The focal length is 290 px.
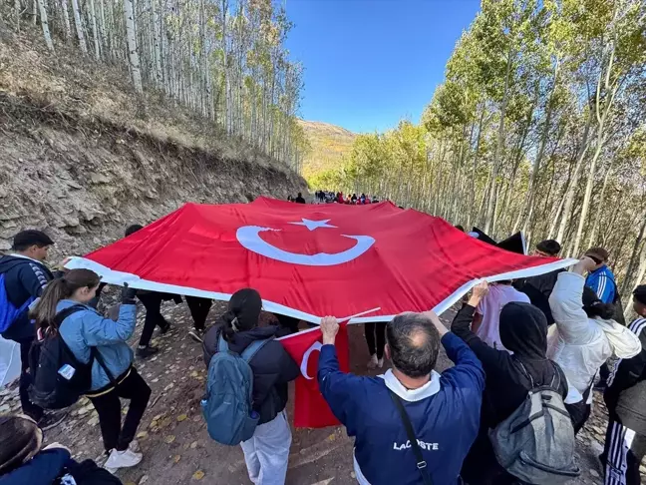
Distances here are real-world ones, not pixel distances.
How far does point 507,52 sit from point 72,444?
60.7 ft

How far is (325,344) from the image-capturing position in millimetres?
2004

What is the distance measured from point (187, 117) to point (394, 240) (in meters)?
14.8

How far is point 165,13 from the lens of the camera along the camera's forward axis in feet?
57.3

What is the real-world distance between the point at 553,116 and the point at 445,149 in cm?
1341

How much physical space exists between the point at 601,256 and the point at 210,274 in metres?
4.87

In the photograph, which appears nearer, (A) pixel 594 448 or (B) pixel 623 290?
(A) pixel 594 448

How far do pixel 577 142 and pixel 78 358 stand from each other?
22.1 metres

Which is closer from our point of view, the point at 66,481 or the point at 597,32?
the point at 66,481

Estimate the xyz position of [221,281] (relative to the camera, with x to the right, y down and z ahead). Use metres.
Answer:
(-1.09, 0.42, 3.16)

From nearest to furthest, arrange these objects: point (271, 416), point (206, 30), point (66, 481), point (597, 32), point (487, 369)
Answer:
point (66, 481) < point (487, 369) < point (271, 416) < point (597, 32) < point (206, 30)

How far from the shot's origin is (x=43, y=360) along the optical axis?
228 centimetres

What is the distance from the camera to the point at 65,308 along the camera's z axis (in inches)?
91.7

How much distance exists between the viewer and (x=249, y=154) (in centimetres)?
1966

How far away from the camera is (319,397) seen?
2859mm

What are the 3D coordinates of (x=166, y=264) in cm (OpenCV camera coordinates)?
(-176, 25, 332)

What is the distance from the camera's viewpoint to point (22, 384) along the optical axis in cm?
329

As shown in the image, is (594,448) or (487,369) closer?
(487,369)

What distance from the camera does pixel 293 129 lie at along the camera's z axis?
44312mm

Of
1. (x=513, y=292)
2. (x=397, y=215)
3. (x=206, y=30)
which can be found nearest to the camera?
(x=513, y=292)

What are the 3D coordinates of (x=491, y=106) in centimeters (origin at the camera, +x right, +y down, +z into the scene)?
(1000, -805, 1739)

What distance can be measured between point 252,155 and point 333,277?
18748mm

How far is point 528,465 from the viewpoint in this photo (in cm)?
177
